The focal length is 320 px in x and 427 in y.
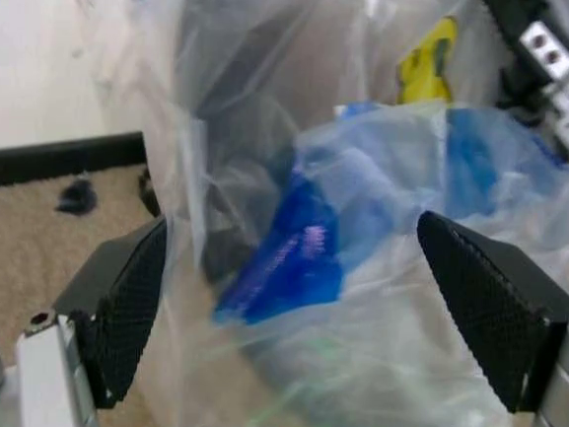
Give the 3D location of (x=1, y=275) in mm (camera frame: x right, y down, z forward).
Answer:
(-366, 60, 398)

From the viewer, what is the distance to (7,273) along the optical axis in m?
0.402

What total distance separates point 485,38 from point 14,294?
0.535 meters

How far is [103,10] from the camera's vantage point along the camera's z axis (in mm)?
298

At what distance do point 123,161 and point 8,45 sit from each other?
18.8cm

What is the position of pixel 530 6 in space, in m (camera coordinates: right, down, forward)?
(0.146, -0.092, 0.195)

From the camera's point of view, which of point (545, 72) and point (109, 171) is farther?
point (109, 171)

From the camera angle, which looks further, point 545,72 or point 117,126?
point 117,126

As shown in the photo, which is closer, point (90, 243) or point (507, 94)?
point (507, 94)

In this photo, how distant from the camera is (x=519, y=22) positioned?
19.7cm

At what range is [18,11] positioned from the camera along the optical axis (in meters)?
0.339

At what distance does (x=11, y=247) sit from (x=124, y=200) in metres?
0.151

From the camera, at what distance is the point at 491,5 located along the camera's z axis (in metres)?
0.202

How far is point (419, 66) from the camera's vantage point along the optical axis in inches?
8.38

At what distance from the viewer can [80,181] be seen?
0.487 metres

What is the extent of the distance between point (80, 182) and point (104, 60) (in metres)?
0.239

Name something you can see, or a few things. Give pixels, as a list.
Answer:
- garbage bag [356, 209]

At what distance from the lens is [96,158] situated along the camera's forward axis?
0.490 metres
